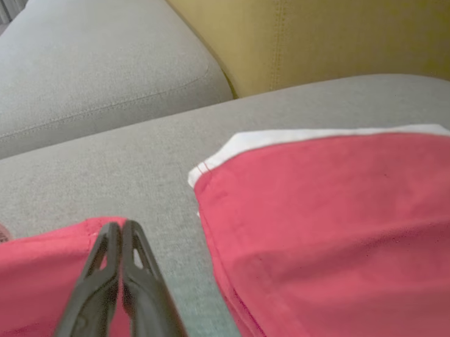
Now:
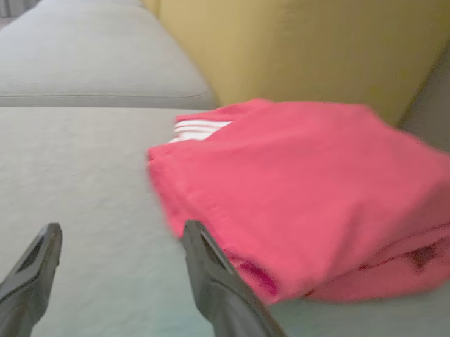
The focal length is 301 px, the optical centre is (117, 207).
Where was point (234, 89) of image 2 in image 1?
[242, 58]
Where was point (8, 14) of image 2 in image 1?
[9, 18]
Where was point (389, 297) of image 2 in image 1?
out of view
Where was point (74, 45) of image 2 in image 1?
[52, 55]
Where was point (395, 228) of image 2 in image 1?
out of view
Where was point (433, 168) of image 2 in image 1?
out of view
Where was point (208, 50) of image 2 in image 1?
[205, 11]
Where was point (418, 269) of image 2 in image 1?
out of view
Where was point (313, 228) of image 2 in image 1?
out of view
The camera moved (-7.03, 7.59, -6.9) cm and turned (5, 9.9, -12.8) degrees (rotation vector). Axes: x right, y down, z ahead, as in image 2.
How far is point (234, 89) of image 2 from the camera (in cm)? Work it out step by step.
Match in image 1: (242, 58)
Lens distortion: small
With the camera's turn undone = (242, 58) rotated by (-5, -9.9, 12.8) degrees = (206, 120)
Disparity in y = 120 − 89 = 31 px
Pixels from centre = 120 − 207 = -87 px
Depth = (focal length × move down − pixels from centre × move ahead) ÷ disparity = (301 × 7.59 − (-87) × (-6.9)) ÷ 31 = (2284.59 − 600.3) ÷ 31 = 1684.29 ÷ 31 = 54.3 cm
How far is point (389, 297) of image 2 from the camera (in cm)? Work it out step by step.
Match in image 1: out of view, so can't triangulate
Depth ≈ 17.1 cm
